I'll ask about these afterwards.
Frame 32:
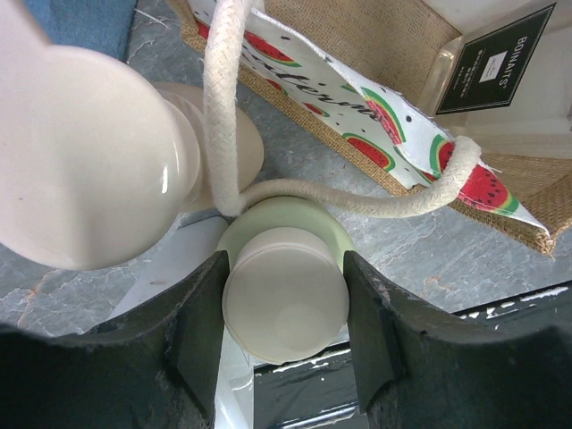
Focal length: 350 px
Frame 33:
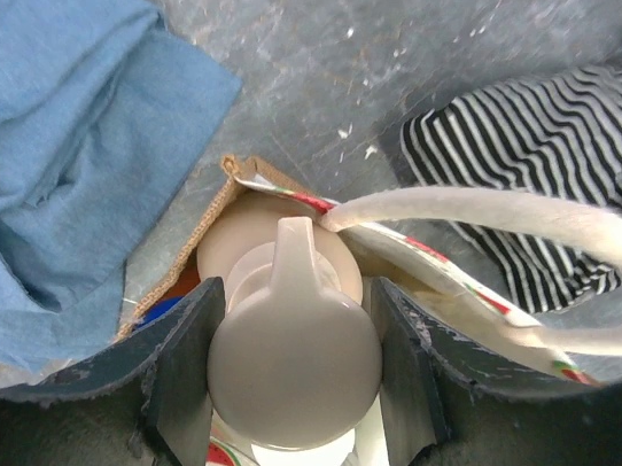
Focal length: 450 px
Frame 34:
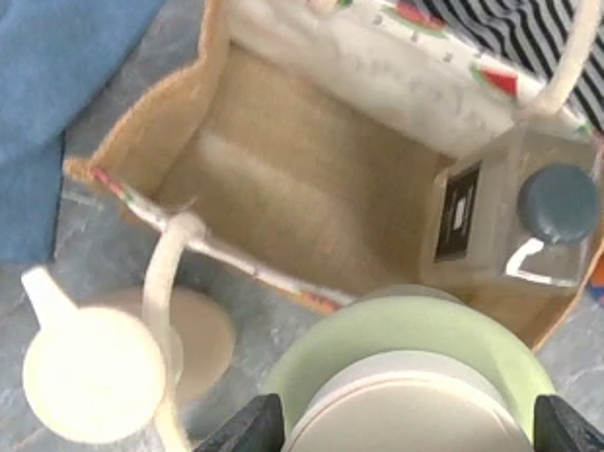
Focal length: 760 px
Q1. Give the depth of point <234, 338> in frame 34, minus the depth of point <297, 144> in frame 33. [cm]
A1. 11.7cm

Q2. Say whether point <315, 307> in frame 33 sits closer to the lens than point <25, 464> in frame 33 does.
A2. no

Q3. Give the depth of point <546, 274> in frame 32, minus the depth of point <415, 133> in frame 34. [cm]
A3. -14.6cm

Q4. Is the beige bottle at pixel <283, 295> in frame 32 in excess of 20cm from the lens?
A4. no

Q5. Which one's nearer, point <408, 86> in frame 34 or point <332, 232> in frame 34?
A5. point <408, 86> in frame 34

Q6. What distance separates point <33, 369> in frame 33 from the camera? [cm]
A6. 31.8cm

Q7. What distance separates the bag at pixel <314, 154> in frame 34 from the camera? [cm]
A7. 49.2cm

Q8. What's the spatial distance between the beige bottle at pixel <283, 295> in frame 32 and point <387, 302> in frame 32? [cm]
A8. 4.3cm

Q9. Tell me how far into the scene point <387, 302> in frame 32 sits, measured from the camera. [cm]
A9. 9.1cm

